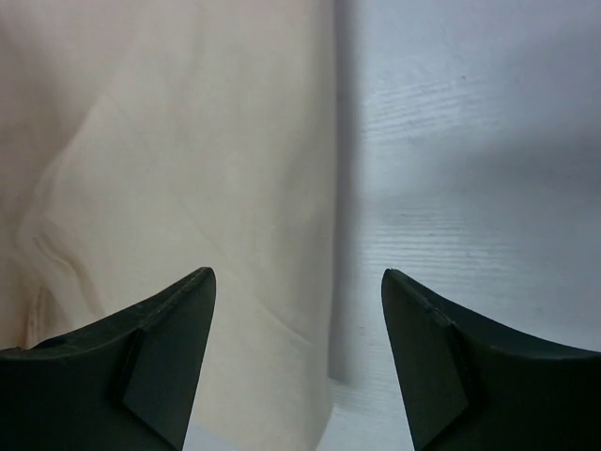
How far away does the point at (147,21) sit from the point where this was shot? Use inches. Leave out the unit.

9.9

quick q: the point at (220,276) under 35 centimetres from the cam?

yep

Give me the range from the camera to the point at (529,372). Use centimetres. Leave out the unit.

5.2

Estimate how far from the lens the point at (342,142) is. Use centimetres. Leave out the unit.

21.5

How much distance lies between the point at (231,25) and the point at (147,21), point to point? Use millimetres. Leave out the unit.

72

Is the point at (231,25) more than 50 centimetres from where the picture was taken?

nope

